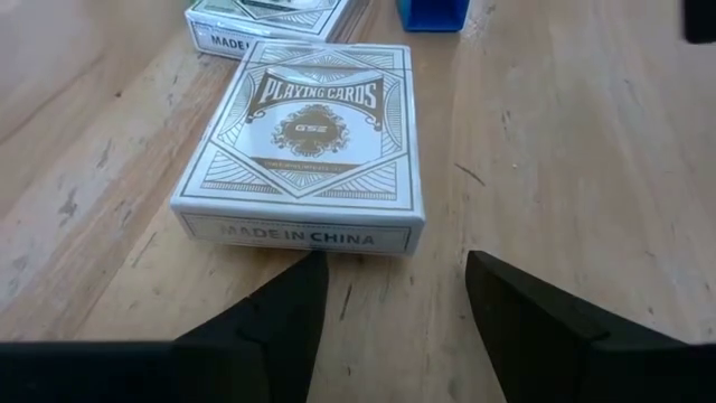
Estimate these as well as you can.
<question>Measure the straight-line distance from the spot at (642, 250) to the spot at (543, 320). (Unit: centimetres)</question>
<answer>About 7.7 centimetres apart.</answer>
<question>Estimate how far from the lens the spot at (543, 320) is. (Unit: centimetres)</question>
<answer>The spot at (543, 320) sits about 6.7 centimetres away.</answer>
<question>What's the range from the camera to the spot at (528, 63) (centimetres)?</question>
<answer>17.1 centimetres.</answer>
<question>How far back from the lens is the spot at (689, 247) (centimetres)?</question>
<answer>Maybe 11.8 centimetres.</answer>
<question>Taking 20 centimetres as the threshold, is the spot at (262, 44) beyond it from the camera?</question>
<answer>nope</answer>
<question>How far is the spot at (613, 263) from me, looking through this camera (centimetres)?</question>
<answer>It's about 11.4 centimetres away.</answer>
